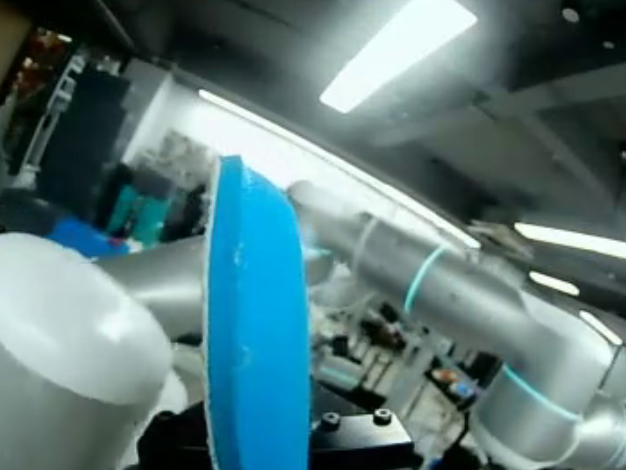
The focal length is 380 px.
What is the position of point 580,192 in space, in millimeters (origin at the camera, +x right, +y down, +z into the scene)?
(2803, -451, 3225)

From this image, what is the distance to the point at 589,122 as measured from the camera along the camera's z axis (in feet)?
7.448

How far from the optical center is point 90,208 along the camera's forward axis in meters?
1.677

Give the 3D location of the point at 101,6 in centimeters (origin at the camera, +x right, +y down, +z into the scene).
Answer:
(-223.8, -255.6, 312.5)

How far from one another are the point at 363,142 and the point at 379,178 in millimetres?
497

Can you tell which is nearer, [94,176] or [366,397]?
[94,176]

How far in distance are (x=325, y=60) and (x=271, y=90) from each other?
3.909 feet

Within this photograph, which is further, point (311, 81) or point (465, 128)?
point (311, 81)

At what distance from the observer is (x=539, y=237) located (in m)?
4.235

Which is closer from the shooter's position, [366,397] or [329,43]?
[366,397]

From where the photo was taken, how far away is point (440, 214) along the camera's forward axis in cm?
496.8

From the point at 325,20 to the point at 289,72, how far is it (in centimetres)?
125.1

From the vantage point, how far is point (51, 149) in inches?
64.32

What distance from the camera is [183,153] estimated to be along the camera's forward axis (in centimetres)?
438.2

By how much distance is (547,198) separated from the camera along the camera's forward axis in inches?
148.94

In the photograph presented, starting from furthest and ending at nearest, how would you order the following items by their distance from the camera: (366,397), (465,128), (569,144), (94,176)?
(465,128) → (569,144) → (366,397) → (94,176)

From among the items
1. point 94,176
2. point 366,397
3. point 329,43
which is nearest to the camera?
point 94,176

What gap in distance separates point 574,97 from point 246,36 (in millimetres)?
3249

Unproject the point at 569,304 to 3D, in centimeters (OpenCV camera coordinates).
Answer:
(428.0, 108.7, 516.5)

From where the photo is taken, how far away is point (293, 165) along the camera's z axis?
15.596 ft

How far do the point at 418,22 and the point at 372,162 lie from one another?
3.214 metres

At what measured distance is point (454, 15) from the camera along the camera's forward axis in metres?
1.380

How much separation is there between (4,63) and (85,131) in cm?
272.5
